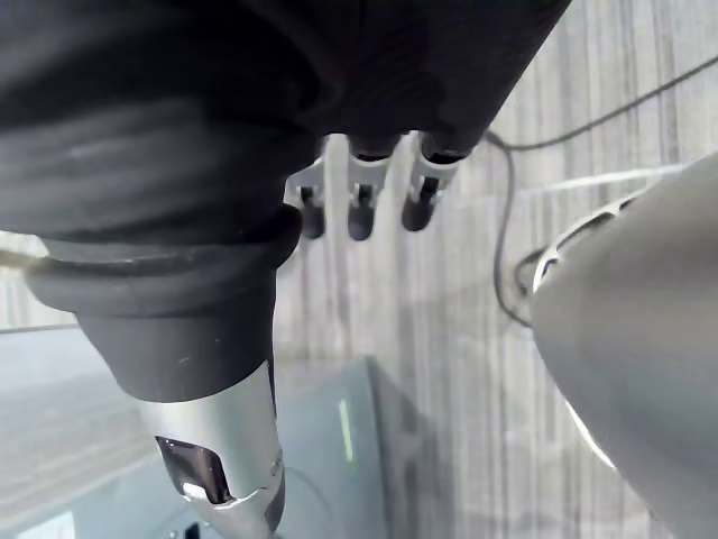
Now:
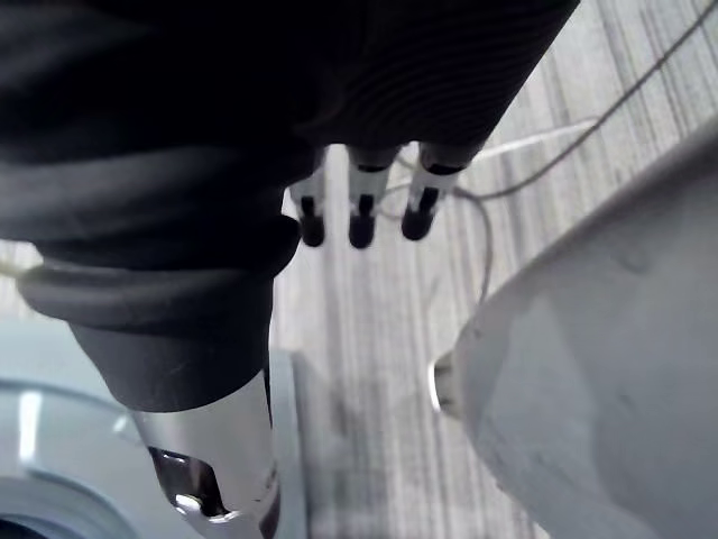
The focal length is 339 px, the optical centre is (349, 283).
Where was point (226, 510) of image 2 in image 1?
on the gripper
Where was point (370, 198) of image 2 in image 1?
on the gripper
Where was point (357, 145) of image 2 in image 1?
on the gripper
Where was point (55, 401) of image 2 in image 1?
hidden
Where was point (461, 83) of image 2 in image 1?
on the gripper
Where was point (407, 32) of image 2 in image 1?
on the gripper
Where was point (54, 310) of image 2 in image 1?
on the gripper
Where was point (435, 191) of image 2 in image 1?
on the gripper
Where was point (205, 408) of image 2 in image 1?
on the gripper
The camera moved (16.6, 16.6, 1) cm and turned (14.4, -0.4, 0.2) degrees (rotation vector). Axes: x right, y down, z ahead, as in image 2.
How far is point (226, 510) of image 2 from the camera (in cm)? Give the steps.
Match in image 1: it moves with the camera, so can't triangulate
Depth ≈ 7.0 cm
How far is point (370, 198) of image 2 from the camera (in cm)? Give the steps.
Match in image 1: it moves with the camera, so can't triangulate
Depth ≈ 15.8 cm
